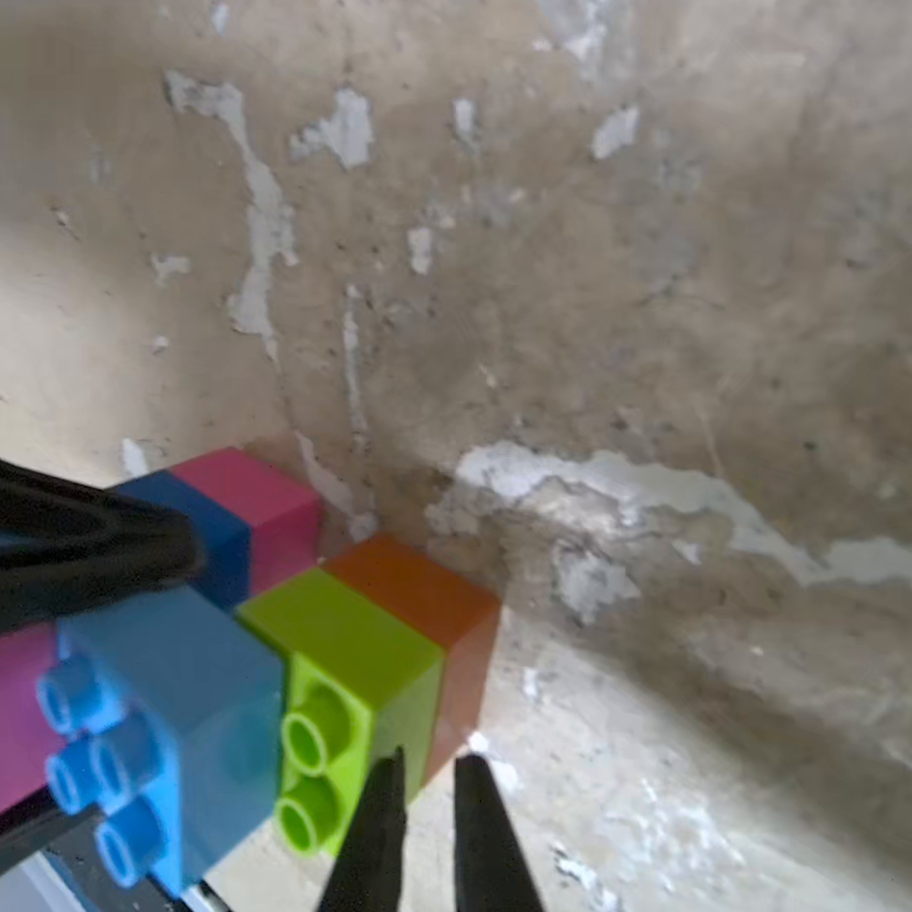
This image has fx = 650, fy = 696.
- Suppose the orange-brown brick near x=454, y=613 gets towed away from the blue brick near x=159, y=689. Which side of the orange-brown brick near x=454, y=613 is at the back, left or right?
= left
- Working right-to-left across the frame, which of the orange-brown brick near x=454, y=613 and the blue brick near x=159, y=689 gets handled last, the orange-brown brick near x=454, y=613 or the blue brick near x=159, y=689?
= the blue brick
